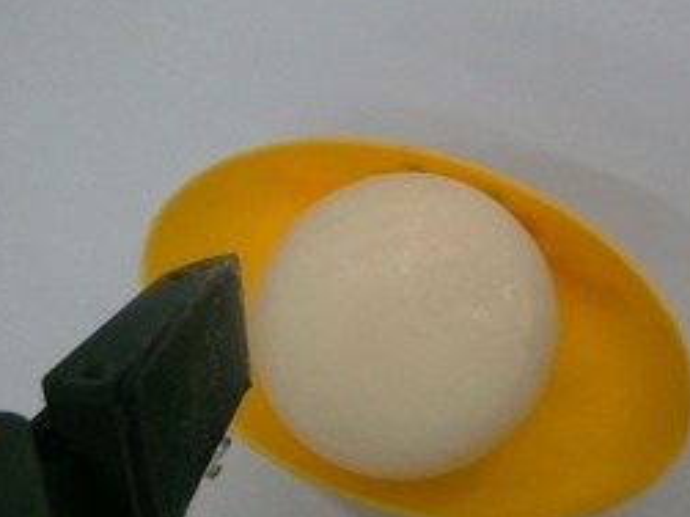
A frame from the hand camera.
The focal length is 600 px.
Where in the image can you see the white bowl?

I can't find the white bowl in this picture.

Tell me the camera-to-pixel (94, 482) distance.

7.0 centimetres

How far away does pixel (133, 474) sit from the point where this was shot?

7.0 centimetres

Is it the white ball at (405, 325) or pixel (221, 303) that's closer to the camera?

pixel (221, 303)

